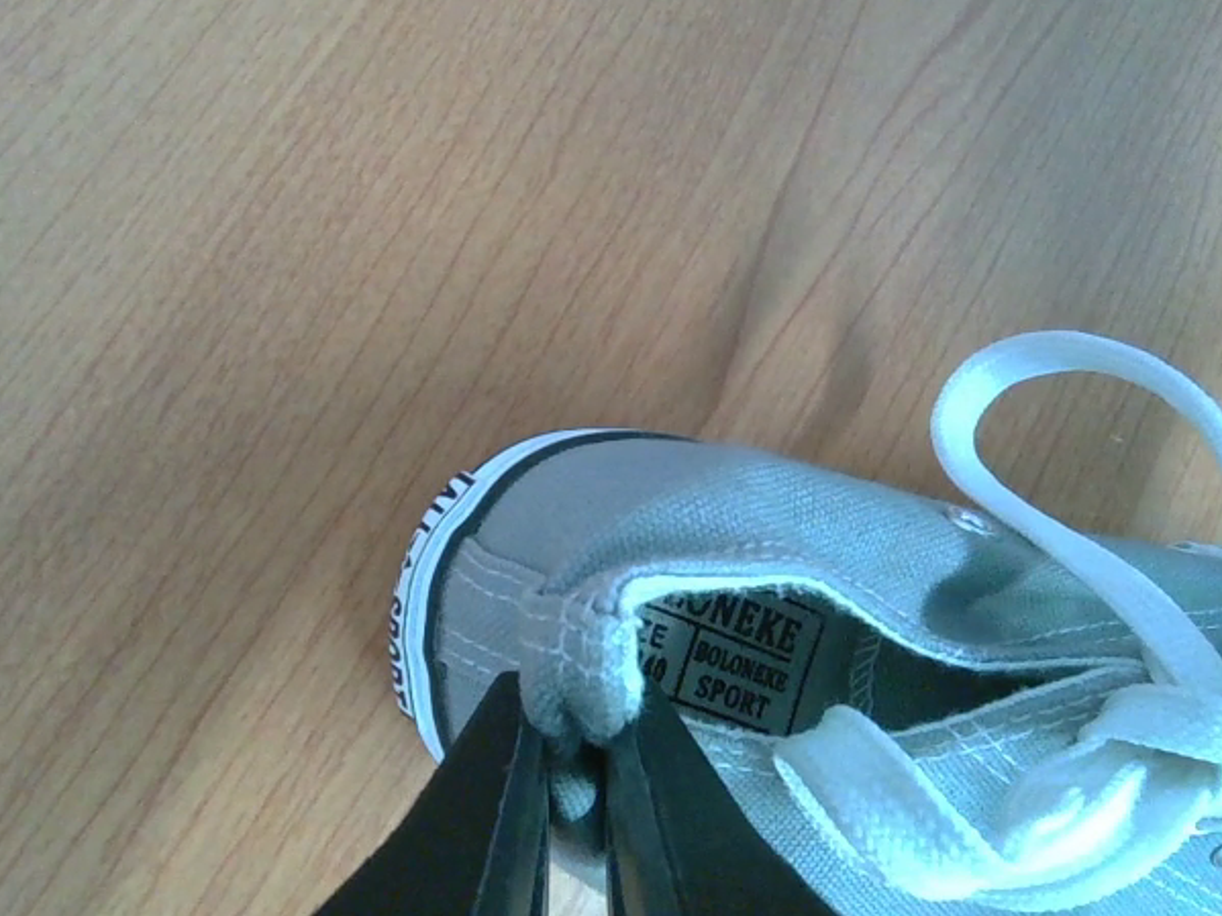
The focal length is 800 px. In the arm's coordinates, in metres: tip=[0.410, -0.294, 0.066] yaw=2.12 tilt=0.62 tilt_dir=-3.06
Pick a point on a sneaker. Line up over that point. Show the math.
Sneaker: at (912, 676)
Going straight down, the gripper lands at: (577, 722)
Error right in the image ≈ 0.064 m
Error up in the image ≈ -0.001 m
Image right, in the arm's axes = (cos(yaw), sin(yaw)) = (cos(2.12), sin(2.12)) = (-0.522, 0.853)
Image up, in the arm's axes = (-sin(yaw), cos(yaw)) = (-0.853, -0.522)
Move = error right * image right + error up * image up = 0.064 * (-0.522, 0.853) + (-0.001) * (-0.853, -0.522) = (-0.033, 0.055) m
New position = tip + move = (0.410, -0.294) + (-0.033, 0.055) = (0.377, -0.239) m
Distance to move = sqrt((-0.033)^2 + 0.055^2) = 0.064 m
Lined up already (within 0.02 m)? 0.064 >= 0.02, so no
